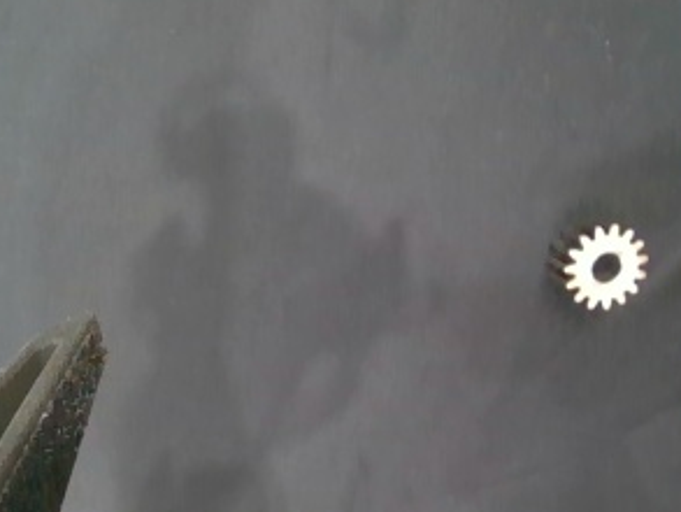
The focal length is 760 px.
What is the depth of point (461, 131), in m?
0.363
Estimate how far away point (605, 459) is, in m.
0.430
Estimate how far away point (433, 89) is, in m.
0.355
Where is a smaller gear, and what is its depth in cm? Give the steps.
Location: (600, 257)
Endpoints: (555, 276), (646, 259)
Apparent size = √((646 − 555)² + (276 − 259)²) = 93 px
True size ≈ 4.5 cm
Depth = focal length × true size ÷ apparent size = 760 × 4.5 ÷ 93 = 36.8 cm
